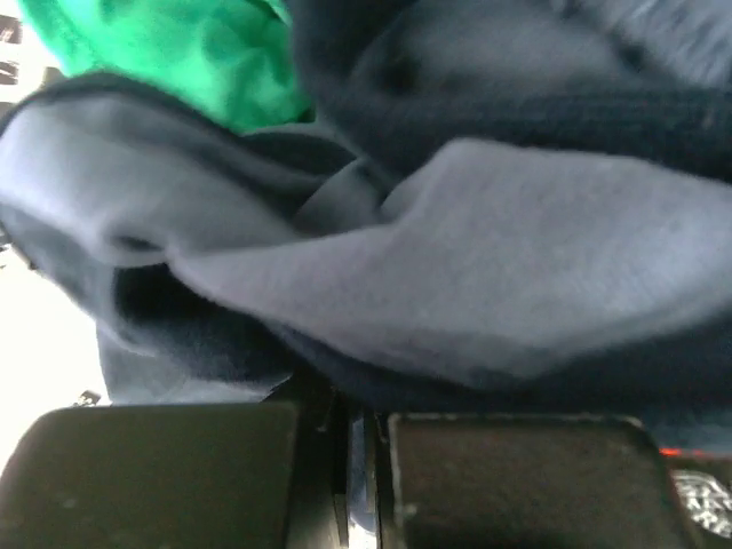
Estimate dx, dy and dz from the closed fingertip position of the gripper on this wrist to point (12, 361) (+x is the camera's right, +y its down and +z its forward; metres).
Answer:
(-0.198, 0.028, 0.099)

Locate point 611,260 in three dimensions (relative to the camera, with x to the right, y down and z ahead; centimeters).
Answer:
(2.8, -0.2, 5.0)

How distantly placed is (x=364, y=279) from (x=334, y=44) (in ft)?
0.202

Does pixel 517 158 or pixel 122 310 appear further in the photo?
pixel 122 310

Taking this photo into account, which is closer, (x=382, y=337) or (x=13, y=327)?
(x=382, y=337)

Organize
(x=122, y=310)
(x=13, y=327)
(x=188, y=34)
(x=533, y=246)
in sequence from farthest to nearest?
(x=13, y=327)
(x=188, y=34)
(x=122, y=310)
(x=533, y=246)

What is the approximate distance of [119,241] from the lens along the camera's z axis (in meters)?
0.070

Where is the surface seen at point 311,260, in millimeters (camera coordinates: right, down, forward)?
(-8, -3, 64)

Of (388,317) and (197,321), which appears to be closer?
(388,317)

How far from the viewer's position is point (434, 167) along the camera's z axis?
0.057 metres

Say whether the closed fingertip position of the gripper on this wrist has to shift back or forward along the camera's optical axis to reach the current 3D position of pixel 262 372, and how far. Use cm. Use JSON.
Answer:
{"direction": "back", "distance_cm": 5.9}

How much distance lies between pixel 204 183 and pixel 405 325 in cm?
4.0

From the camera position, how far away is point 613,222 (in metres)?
0.050

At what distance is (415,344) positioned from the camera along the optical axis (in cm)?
6.2

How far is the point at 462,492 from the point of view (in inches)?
1.19

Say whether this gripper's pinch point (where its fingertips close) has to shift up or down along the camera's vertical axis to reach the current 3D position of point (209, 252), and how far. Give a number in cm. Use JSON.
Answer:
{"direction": "up", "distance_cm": 2.3}

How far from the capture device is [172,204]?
7.0 centimetres

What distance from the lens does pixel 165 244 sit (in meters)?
0.070

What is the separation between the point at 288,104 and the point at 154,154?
0.065 m

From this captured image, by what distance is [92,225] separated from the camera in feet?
0.226

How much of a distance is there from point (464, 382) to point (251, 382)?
0.047m

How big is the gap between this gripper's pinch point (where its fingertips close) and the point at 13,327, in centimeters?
20.8

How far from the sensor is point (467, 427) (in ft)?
0.109

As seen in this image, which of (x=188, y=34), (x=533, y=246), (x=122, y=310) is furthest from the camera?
(x=188, y=34)

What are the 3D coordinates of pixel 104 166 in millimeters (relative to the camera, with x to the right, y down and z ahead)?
(-41, -18, 69)
